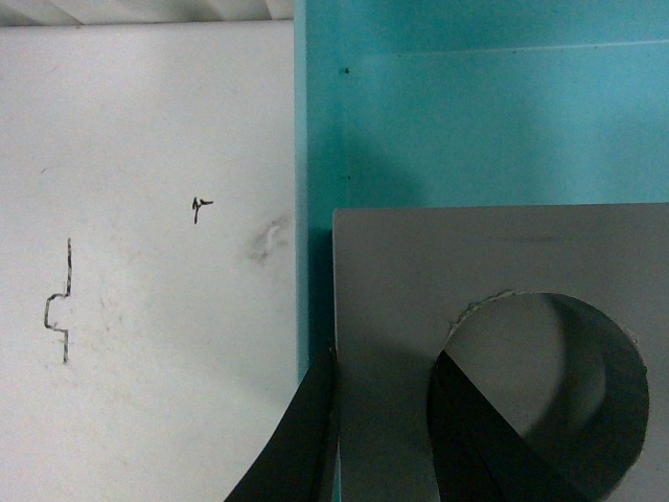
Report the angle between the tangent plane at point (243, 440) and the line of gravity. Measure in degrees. 90 deg
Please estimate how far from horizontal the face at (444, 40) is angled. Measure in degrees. 81 deg
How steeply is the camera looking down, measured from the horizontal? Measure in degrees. 82 deg
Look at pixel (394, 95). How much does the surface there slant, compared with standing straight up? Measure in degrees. 88 deg
